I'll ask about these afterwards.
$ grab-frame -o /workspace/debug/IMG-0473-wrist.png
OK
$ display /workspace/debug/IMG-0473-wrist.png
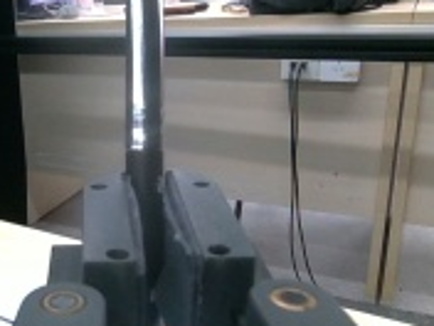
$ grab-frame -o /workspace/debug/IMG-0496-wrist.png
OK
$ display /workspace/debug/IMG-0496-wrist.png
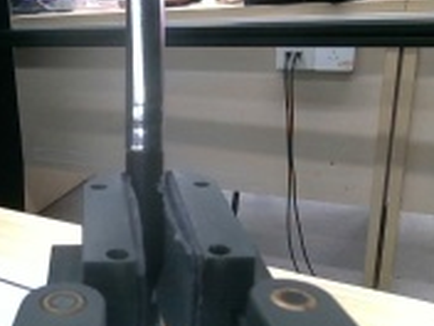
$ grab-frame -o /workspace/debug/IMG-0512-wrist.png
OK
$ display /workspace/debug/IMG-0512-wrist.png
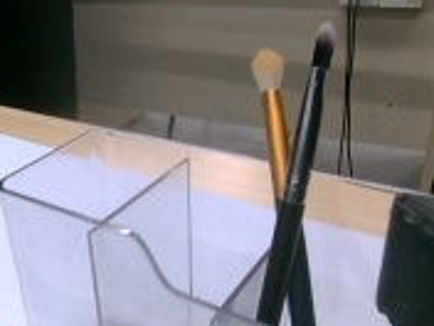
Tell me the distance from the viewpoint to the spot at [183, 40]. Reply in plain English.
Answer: Maybe 5.3 feet.
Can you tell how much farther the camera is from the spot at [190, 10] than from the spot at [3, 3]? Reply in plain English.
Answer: Around 0.7 feet, I think.
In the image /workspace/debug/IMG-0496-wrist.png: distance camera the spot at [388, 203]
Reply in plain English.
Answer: Roughly 4.7 feet.
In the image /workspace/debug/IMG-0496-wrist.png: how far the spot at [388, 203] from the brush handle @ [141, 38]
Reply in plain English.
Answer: My estimate is 4.6 feet.
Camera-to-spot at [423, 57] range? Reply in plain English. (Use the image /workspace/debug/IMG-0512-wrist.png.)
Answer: Around 4.5 feet.
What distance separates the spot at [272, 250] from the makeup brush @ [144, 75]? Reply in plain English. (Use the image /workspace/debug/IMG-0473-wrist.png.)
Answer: approx 5.4 feet
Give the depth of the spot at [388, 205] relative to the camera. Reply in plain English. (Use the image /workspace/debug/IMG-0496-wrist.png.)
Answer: Depth: 4.7 feet.
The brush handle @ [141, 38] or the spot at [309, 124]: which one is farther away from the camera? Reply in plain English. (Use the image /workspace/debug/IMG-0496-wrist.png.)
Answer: The spot at [309, 124] is the more distant one.
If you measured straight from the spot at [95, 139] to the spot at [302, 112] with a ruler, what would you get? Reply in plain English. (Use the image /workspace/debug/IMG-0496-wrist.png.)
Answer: About 2.1 feet, straight-line.
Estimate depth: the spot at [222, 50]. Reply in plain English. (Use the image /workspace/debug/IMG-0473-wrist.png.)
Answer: Estimated at 3.4 feet.
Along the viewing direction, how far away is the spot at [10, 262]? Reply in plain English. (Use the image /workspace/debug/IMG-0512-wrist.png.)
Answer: About 1.0 feet.
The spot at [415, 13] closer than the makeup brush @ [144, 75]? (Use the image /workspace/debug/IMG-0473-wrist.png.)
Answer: No.
